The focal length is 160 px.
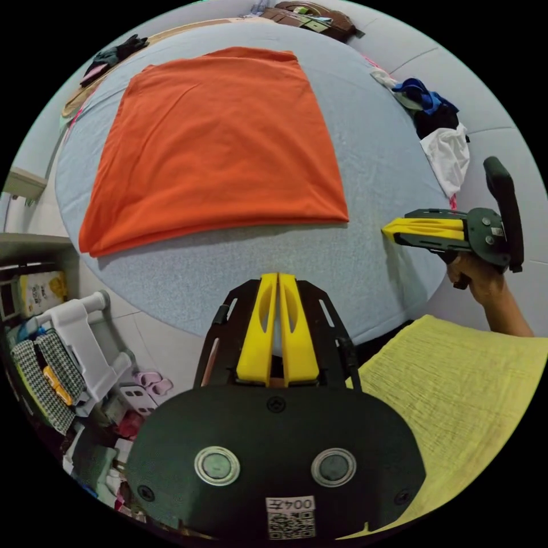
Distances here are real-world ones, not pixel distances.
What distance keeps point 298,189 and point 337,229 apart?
0.088 metres

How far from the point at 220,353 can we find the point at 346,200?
27.7cm

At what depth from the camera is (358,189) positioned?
24.2 cm

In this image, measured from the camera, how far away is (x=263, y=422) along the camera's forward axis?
0.131ft

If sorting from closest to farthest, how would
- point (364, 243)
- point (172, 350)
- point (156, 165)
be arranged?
point (156, 165)
point (364, 243)
point (172, 350)

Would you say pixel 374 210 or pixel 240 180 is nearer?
pixel 240 180

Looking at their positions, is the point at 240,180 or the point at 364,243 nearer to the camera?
the point at 240,180

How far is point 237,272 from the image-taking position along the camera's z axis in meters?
0.203

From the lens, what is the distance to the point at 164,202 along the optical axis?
15.2cm

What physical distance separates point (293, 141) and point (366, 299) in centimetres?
29.2

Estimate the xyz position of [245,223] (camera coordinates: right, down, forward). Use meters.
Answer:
(-0.040, -0.067, 0.186)

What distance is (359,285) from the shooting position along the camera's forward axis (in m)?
0.259

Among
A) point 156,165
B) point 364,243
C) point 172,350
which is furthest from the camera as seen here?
point 172,350

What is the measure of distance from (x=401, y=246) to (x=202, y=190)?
37.9cm

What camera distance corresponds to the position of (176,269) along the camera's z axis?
0.181 metres

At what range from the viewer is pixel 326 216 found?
0.705 feet

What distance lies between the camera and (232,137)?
164 millimetres

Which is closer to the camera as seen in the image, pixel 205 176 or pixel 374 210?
pixel 205 176

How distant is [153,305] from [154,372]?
4.657 ft

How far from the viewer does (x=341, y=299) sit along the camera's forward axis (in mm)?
251

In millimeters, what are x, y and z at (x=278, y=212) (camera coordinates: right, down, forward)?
(1, -82, 190)

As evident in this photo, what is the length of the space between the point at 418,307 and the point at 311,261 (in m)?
0.359

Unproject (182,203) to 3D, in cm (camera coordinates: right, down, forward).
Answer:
(-11.2, -8.8, 15.6)
